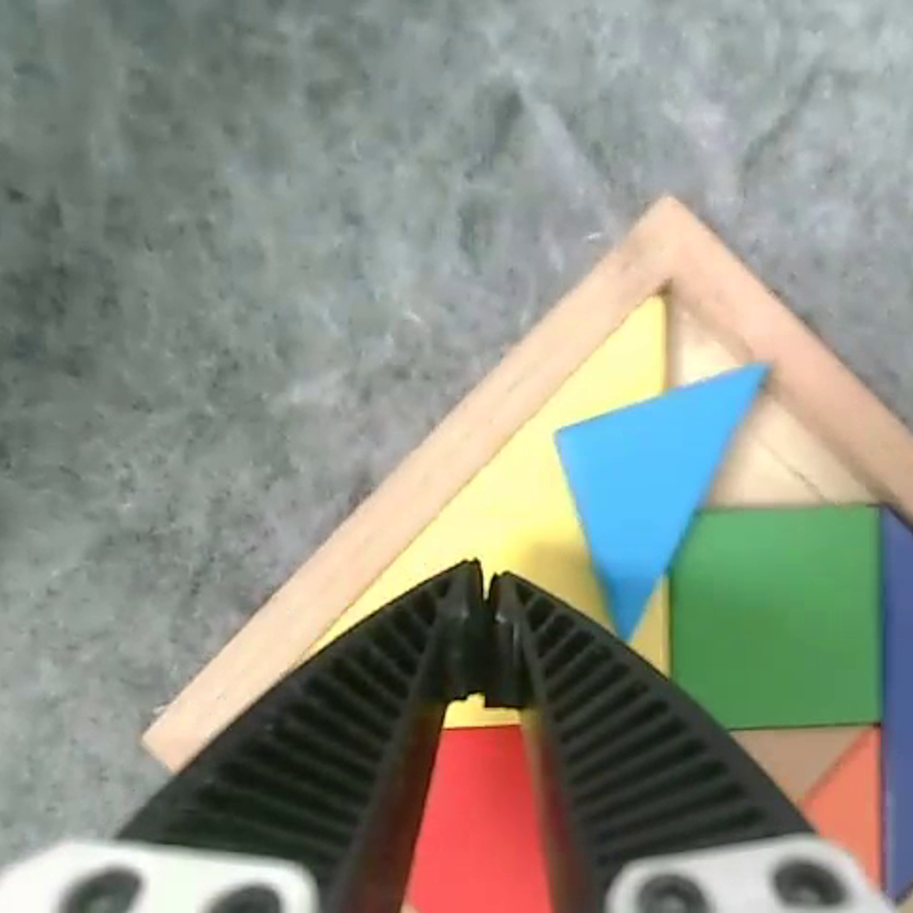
Any idea how wide the green square is in centimeters? Just the number.
3.6
How distant is the green square at (773, 613) from the tray at (423, 487) in centimeters? Just the number.
6.3
